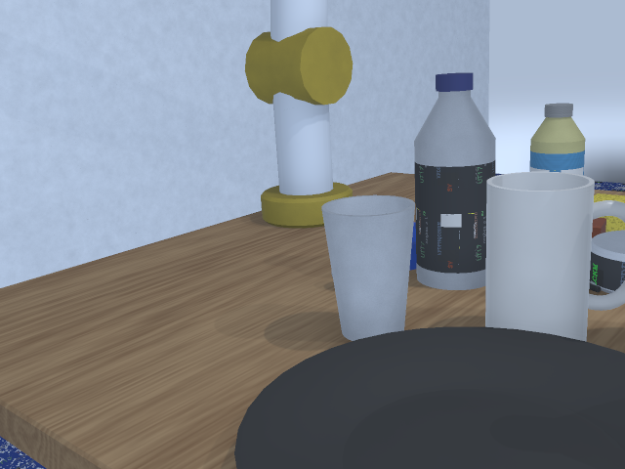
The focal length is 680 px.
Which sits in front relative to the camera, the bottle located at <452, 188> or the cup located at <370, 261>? the cup
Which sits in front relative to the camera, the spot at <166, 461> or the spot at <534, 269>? the spot at <166, 461>
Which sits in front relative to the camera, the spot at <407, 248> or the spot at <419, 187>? the spot at <407, 248>
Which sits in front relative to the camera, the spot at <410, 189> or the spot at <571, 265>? the spot at <571, 265>
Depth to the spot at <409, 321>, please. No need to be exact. 508 mm
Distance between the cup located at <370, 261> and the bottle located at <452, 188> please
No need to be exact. 130 mm
